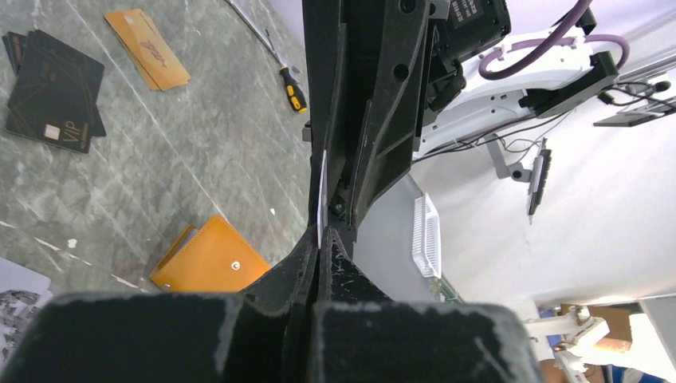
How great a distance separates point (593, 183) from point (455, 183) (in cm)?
54.4

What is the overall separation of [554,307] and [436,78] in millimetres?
2531

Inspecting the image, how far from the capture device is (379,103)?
0.538ft

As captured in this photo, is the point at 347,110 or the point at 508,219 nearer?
the point at 347,110

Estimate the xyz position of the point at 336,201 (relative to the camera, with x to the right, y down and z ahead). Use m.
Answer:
(0.000, 0.004, 0.177)

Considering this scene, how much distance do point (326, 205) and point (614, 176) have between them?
1.57 meters

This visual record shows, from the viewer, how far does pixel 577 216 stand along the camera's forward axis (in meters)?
1.51

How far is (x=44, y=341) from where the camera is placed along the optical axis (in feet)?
0.10

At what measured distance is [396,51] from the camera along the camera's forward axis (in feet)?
0.53

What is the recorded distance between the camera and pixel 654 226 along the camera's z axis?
5.086 ft

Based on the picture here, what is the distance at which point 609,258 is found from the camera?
1.80m

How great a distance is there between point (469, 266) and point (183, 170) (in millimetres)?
1855

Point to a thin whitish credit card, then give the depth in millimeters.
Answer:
[321, 192], 159 millimeters

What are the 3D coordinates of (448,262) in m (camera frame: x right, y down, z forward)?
(0.612, 0.376, 1.890)

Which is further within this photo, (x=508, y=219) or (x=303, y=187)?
(x=508, y=219)

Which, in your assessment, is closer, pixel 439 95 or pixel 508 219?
pixel 439 95

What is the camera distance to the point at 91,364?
0.03m

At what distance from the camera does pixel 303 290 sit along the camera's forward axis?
0.08 meters
